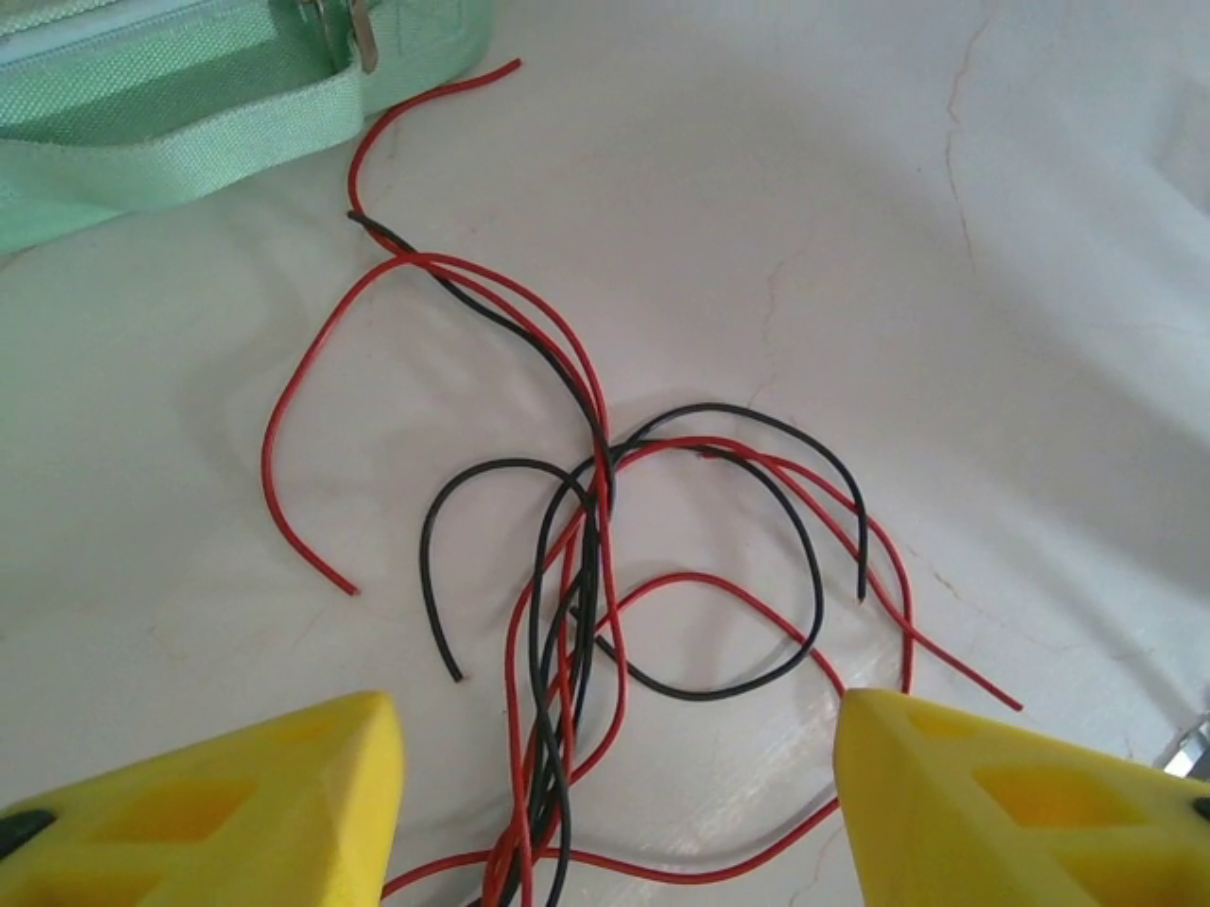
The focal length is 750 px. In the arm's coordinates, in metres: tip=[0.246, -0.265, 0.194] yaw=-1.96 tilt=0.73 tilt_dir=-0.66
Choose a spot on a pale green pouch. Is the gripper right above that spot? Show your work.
Pale green pouch: at (140, 104)
Spot straight below the gripper: (503, 677)
Offset right in the image ≈ -0.115 m
Offset up in the image ≈ 0.166 m
Image right, in the arm's axes = (cos(yaw), sin(yaw)) = (cos(-1.96), sin(-1.96)) = (-0.379, -0.925)
Image up, in the arm's axes = (-sin(yaw), cos(yaw)) = (0.925, -0.379)
Move = offset right · image right + offset up · image up = -0.115 · (-0.379, -0.925) + 0.166 · (0.925, -0.379) = (0.197, 0.043) m
Goal = tip + move = (0.246, -0.265) + (0.197, 0.043) = (0.443, -0.222) m
Distance to move = √(0.197² + 0.043²) = 0.202 m
Lined up (within 0.02 m)? 0.202 ≥ 0.02, so no
